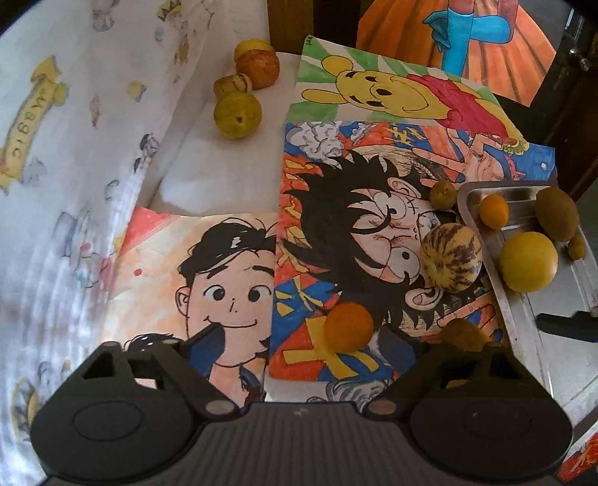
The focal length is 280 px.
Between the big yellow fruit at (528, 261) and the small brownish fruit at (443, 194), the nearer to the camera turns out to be the big yellow fruit.
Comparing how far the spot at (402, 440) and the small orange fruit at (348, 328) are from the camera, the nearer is the spot at (402, 440).
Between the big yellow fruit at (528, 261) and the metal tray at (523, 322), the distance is 6.0 cm.
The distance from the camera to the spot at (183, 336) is 18.9 cm.
